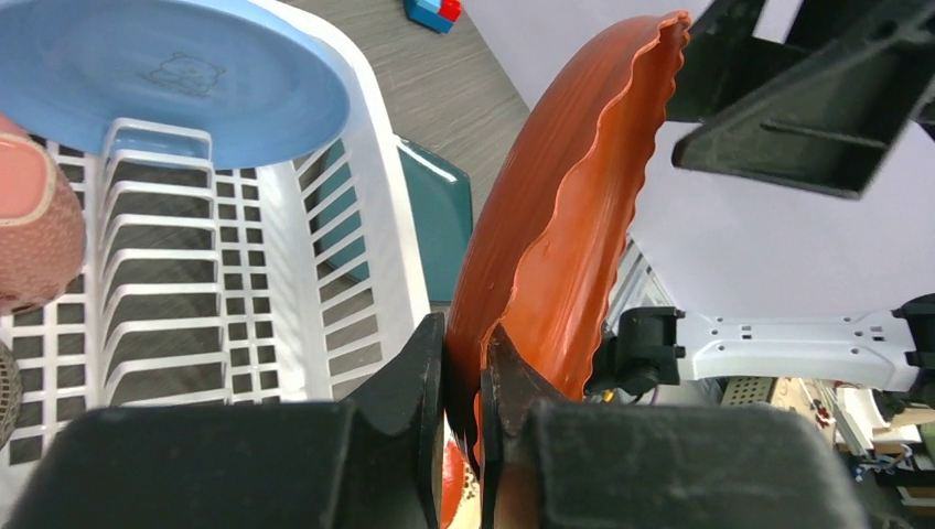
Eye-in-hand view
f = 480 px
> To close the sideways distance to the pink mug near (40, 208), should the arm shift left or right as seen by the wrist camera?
left
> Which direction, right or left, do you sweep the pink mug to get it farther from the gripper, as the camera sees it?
left
